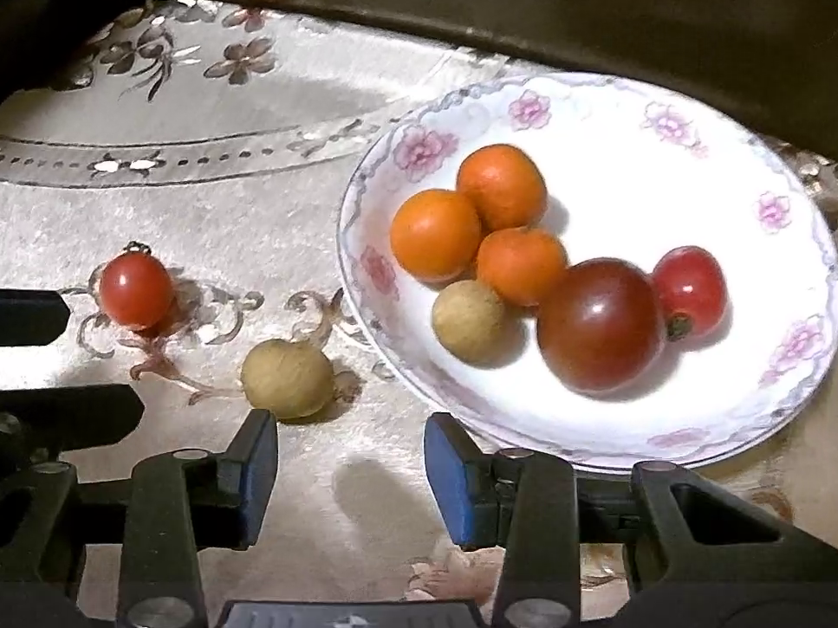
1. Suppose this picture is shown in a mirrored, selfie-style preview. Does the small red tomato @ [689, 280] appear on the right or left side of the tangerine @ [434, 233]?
left
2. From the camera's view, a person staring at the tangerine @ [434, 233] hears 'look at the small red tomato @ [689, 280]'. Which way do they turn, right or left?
right
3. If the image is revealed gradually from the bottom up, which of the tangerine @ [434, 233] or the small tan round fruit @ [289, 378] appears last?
the tangerine
